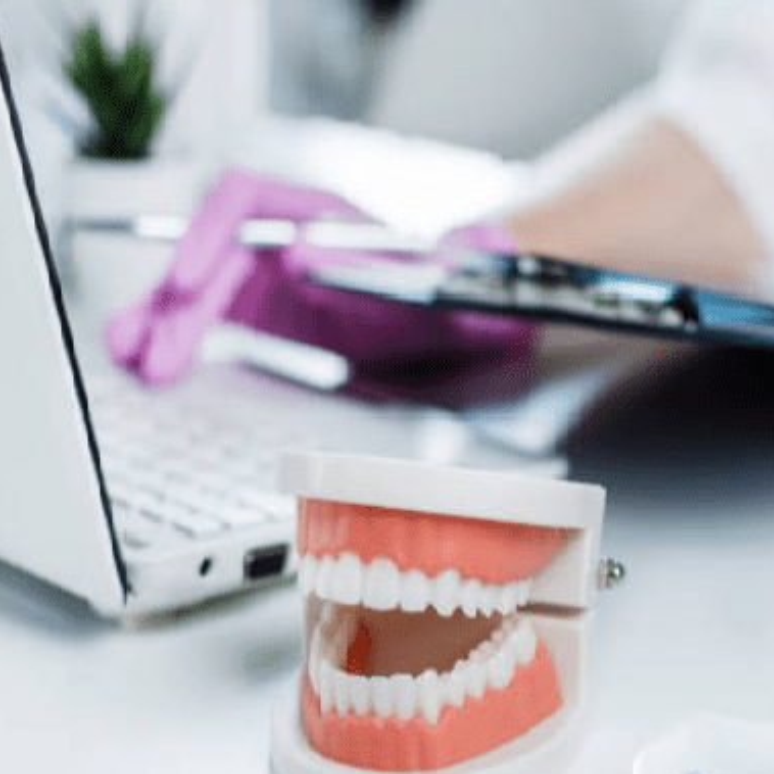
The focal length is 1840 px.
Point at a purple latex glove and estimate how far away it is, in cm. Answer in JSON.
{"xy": [301, 301], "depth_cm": 69.6}
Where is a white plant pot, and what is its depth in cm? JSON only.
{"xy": [119, 254], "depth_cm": 77.7}
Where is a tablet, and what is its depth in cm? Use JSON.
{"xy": [681, 307], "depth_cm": 52.0}
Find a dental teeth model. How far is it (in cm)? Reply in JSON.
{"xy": [433, 634], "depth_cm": 40.8}
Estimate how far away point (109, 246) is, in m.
0.776
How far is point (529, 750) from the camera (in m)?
0.396
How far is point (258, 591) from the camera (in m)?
0.470
